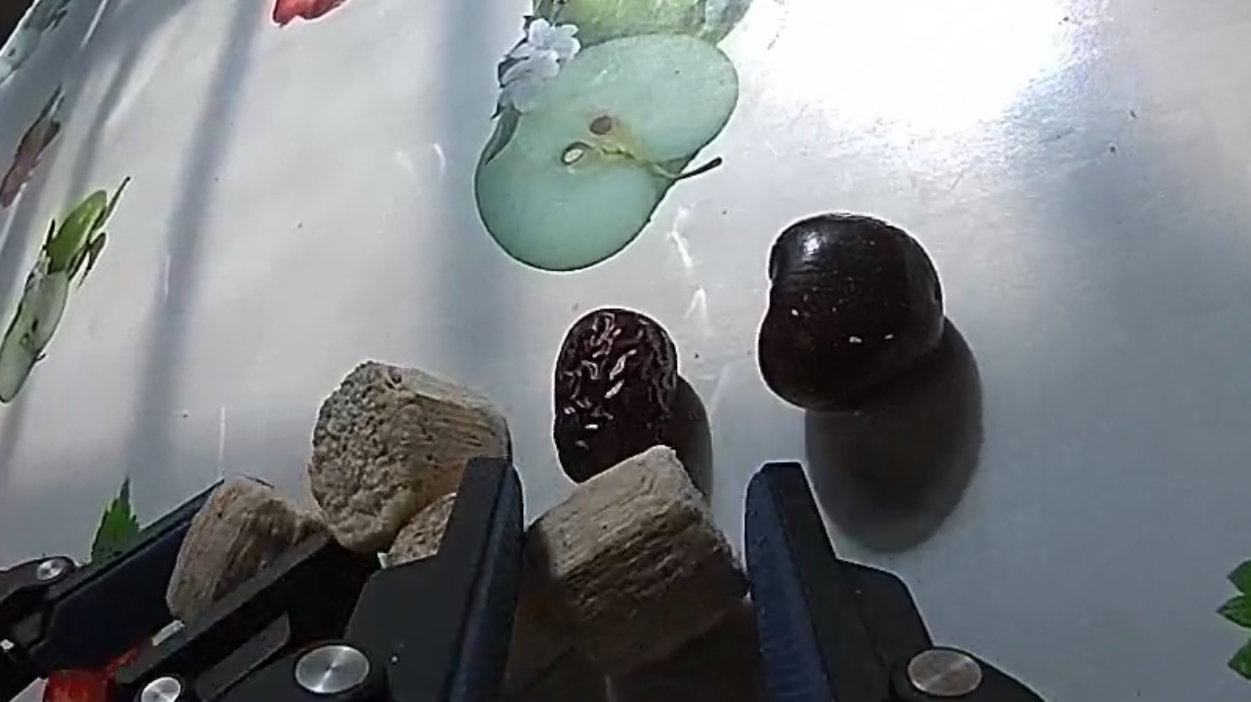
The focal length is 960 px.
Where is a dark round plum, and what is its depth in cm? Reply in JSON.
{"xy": [852, 325], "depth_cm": 11.7}
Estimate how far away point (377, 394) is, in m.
0.151
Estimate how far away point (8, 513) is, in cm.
26.1
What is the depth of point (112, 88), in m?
0.408
